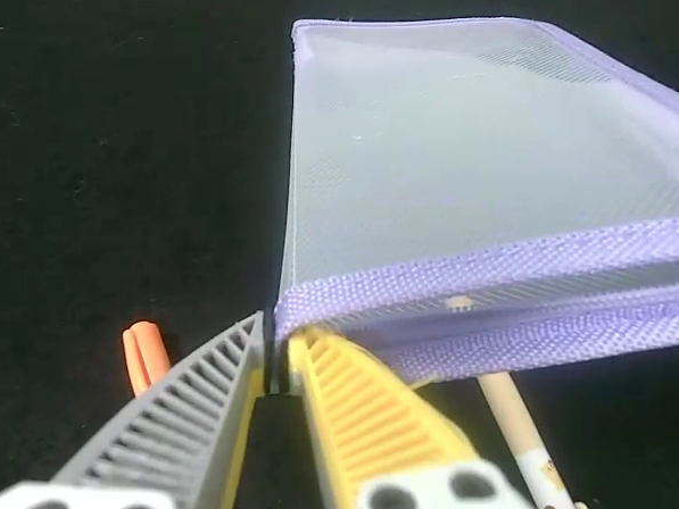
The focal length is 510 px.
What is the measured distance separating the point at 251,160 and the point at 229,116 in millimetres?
44

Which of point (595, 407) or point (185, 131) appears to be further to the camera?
point (185, 131)

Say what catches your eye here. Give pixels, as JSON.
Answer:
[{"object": "pencil", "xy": [522, 435]}]

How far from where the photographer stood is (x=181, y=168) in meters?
0.29

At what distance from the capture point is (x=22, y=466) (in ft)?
0.68

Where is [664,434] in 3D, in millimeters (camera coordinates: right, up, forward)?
(117, -65, 186)

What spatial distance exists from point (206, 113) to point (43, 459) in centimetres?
20.6

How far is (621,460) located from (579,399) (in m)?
0.02

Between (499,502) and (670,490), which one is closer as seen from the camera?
(499,502)

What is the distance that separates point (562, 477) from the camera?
182 millimetres

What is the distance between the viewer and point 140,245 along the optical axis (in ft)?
0.88

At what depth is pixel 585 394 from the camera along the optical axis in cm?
19.7

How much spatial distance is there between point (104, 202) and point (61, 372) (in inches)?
3.91

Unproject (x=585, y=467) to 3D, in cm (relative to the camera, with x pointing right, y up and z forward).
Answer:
(8.7, -7.5, 18.3)

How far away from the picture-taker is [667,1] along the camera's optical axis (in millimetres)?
342

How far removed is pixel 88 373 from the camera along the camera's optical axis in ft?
0.74

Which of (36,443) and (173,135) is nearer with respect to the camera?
(36,443)

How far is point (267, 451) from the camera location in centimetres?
20.3
